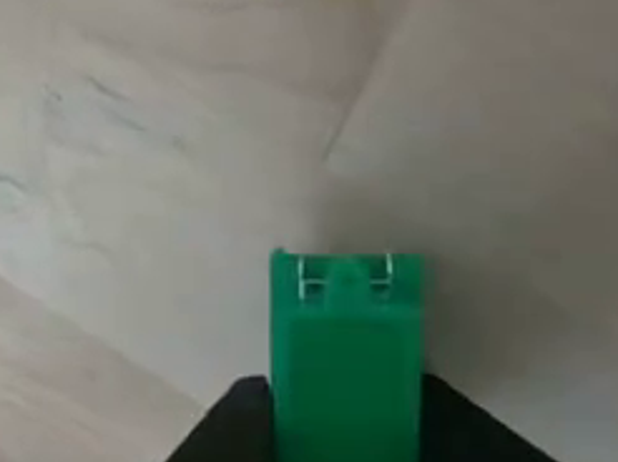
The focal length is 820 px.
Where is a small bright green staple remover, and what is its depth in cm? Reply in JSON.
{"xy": [345, 297], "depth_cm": 9.0}
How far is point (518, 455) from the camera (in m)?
0.079
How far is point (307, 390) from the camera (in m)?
0.090
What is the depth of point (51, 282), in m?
0.126
